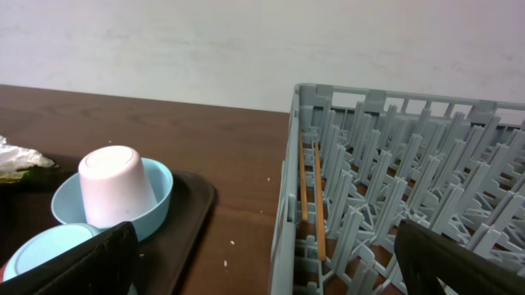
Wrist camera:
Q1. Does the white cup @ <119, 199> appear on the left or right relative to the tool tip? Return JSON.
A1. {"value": "left"}

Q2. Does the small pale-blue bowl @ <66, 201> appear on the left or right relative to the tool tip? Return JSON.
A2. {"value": "left"}

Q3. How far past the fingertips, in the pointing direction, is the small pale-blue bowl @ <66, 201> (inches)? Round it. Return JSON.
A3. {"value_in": 6}

